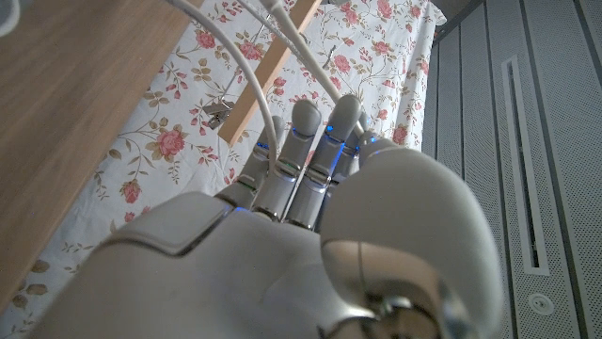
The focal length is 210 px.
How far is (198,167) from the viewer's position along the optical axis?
19.94 inches

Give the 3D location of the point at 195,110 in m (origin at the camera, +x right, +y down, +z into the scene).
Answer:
(-0.277, -0.155, 0.530)

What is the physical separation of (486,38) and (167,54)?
2.097 meters

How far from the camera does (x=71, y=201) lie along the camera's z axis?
0.389m

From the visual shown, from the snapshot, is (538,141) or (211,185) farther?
(538,141)

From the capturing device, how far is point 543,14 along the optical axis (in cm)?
124.6

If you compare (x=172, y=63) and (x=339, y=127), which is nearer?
(x=339, y=127)

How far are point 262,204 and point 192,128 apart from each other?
1.641 feet

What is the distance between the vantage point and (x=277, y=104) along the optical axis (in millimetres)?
616

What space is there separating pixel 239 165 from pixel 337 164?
45.9 cm

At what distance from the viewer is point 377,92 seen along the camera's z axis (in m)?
0.757

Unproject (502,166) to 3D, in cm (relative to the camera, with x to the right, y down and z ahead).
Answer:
(110.7, -5.5, 116.8)

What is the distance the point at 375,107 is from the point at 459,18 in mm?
1933

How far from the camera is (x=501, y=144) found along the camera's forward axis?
3.969 ft

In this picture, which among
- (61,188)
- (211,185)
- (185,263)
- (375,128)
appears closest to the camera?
(185,263)

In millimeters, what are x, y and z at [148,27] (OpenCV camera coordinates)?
(-314, -277, 420)

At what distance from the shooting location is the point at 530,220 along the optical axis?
3.231 feet

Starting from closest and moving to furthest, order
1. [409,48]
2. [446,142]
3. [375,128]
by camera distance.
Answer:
[375,128], [409,48], [446,142]

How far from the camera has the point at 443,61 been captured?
1890mm

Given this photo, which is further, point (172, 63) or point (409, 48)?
point (409, 48)

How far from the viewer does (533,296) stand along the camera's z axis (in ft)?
2.919

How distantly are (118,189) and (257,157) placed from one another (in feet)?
1.591

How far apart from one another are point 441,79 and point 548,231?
1.363 meters
